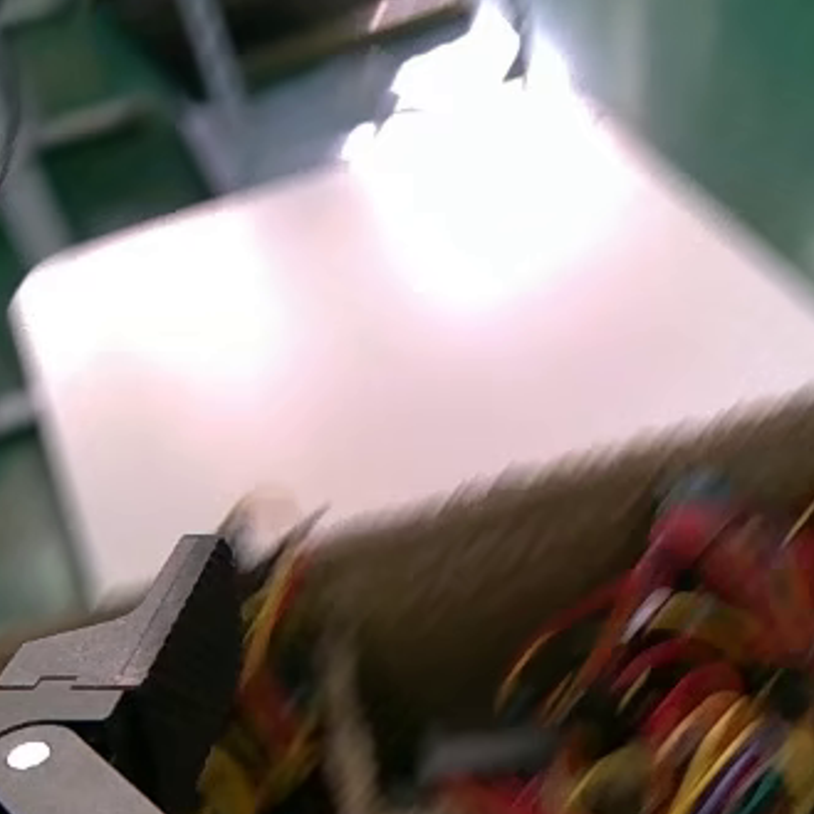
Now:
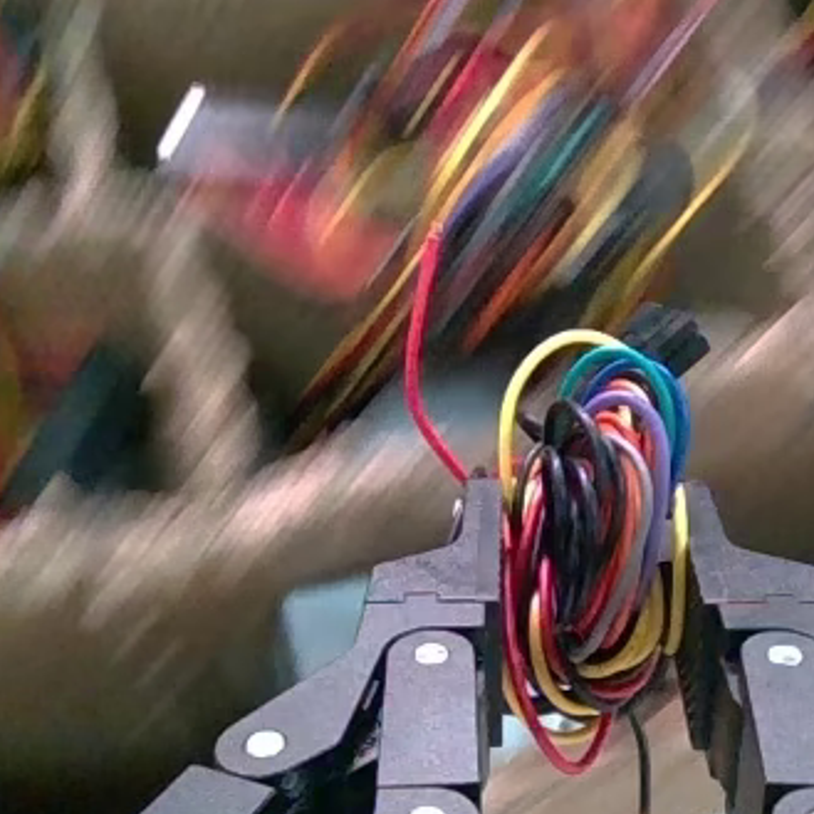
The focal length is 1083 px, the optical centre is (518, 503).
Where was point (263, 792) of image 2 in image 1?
on the gripper
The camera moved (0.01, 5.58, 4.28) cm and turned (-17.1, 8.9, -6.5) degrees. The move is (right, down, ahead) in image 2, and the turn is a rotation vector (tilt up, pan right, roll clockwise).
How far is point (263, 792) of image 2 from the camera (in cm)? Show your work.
Same point in image 1: it moves with the camera, so can't triangulate
Depth by eye ≈ 9.0 cm
